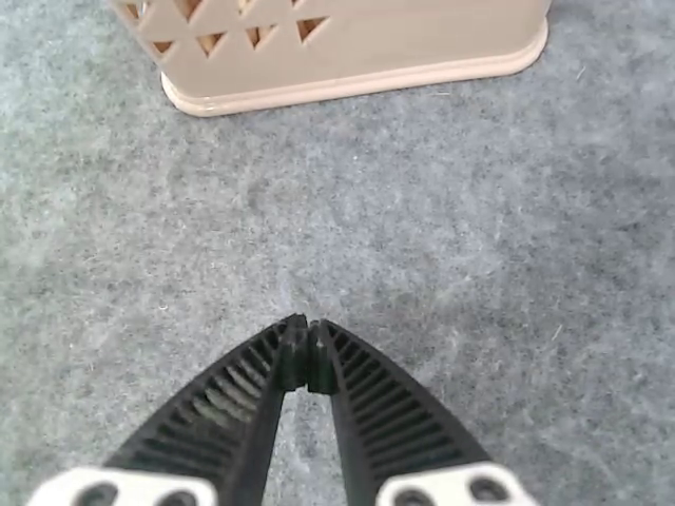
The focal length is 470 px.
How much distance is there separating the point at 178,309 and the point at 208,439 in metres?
0.09

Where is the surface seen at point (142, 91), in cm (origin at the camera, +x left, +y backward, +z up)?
(8.1, -18.9, 6.4)

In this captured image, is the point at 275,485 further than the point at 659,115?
No

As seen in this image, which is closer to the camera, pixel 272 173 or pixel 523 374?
pixel 523 374

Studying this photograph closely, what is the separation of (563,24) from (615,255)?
9.1 cm

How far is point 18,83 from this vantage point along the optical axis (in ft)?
0.64

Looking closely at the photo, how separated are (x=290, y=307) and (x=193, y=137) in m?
0.08

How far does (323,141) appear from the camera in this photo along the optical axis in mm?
177

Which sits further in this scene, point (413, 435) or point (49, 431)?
point (49, 431)

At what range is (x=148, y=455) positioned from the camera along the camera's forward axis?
0.258 ft

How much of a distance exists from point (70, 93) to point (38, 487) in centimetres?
14.6

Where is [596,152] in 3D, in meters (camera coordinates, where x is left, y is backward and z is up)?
(-0.087, -0.166, 0.035)

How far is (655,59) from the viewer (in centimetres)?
17.4

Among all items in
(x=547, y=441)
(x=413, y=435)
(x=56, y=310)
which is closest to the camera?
(x=413, y=435)

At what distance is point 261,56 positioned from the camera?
0.524 ft

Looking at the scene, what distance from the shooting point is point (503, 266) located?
6.23 inches

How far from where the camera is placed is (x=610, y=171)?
0.16 meters

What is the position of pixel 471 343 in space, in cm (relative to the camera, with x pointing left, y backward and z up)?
(-4.0, -15.2, -2.9)

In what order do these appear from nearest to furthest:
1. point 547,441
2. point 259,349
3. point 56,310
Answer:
point 259,349, point 547,441, point 56,310

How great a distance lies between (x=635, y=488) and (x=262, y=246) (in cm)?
13.7

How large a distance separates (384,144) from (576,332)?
0.297 ft

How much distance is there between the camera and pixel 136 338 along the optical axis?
162 mm

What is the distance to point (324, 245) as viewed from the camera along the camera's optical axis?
16.6 cm
